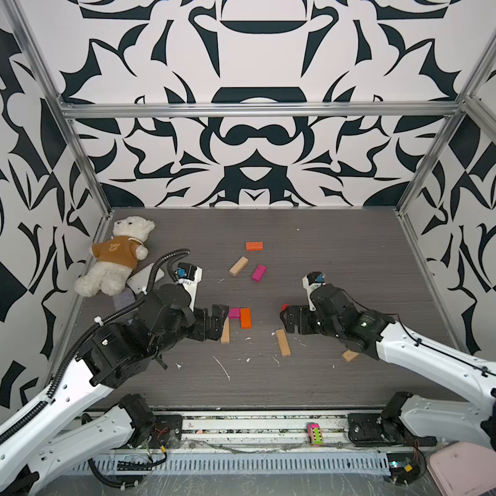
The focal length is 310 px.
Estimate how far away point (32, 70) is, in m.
0.841
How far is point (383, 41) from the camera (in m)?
0.820
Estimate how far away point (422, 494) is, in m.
0.686
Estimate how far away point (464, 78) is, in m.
0.892
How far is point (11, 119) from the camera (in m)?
0.762
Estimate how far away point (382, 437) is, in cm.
73.8
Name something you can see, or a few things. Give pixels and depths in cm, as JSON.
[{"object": "white teddy bear brown shirt", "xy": [115, 256], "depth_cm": 99.7}, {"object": "green circuit board", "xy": [405, 468], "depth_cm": 71.5}, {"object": "white cable duct", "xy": [338, 462], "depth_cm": 72.2}]
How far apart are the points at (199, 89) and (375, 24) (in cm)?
48.9
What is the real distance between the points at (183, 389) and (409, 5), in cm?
111.5
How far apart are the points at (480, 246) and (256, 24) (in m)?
0.853
